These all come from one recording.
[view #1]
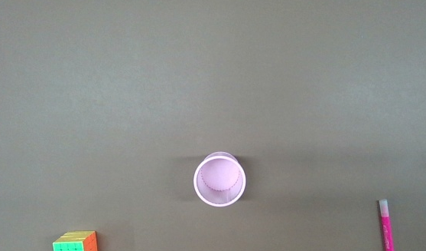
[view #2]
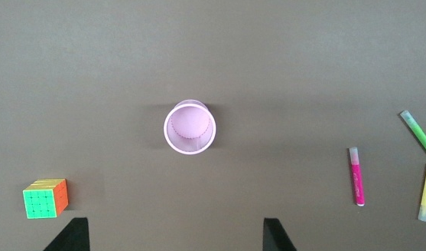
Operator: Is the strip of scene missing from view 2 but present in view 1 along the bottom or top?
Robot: Top.
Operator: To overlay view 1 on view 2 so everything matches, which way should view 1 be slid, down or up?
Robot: Up.
